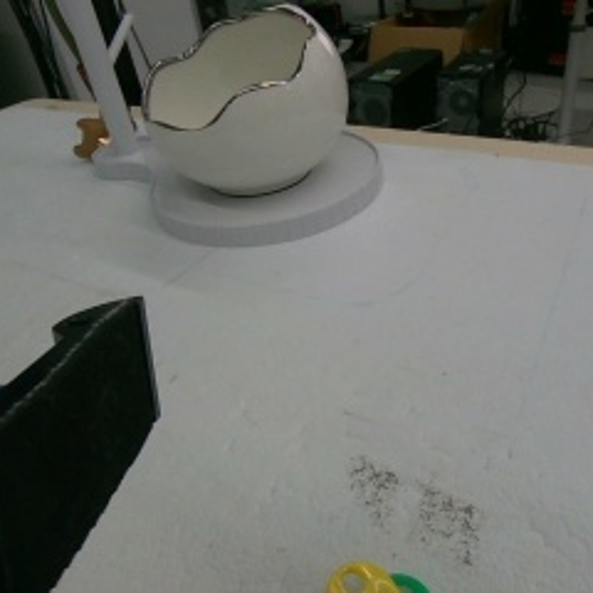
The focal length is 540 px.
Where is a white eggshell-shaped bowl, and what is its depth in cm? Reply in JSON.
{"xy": [248, 97], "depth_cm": 29.4}
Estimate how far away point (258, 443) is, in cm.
21.4
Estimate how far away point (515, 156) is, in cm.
40.7
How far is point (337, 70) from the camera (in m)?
0.332
